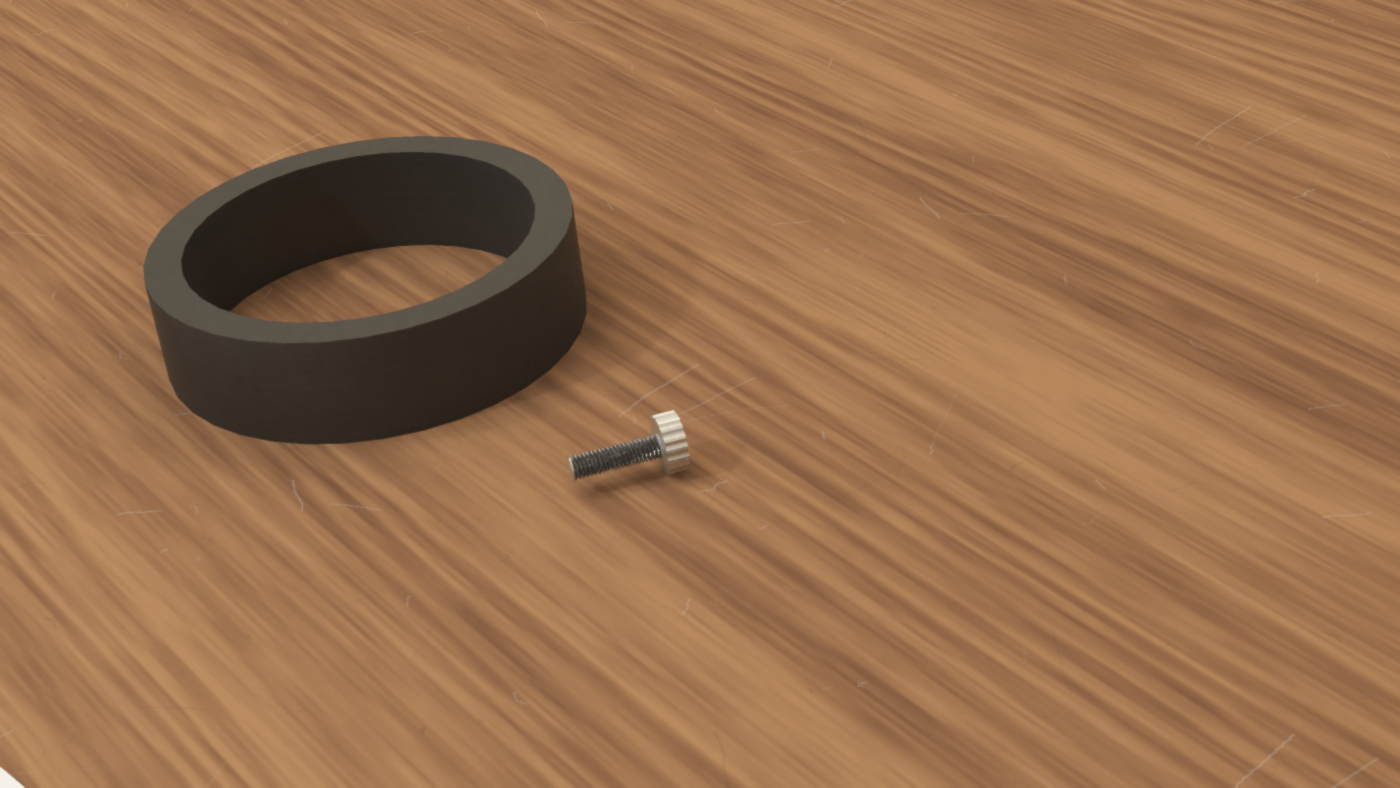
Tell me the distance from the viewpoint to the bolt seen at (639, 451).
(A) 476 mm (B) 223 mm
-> (A)
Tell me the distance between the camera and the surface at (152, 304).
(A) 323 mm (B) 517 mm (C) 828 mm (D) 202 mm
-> (B)
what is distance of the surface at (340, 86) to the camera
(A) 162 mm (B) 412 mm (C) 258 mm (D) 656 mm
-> (D)
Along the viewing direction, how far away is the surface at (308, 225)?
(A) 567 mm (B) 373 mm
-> (A)
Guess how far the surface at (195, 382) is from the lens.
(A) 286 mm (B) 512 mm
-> (B)
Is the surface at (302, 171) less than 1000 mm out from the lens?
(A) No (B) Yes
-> (B)
